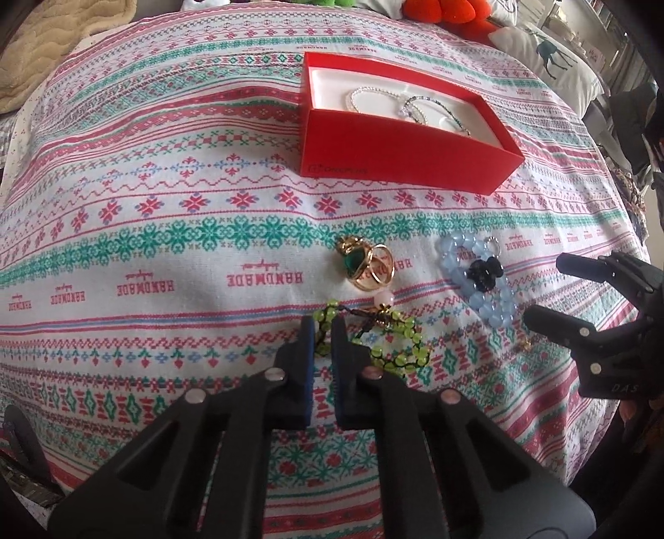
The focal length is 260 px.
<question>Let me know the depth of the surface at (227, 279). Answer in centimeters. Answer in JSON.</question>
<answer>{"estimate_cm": 12.4}</answer>
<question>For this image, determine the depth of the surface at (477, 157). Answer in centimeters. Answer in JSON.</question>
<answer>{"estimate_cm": 15.1}</answer>
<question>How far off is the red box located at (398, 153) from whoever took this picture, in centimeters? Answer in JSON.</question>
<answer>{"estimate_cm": 15.2}</answer>
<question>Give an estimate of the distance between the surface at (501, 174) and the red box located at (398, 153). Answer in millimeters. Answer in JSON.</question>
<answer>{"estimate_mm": 102}</answer>
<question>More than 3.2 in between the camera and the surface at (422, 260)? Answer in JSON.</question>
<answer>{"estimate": true}</answer>
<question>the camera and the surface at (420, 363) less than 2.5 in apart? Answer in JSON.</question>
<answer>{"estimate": false}</answer>
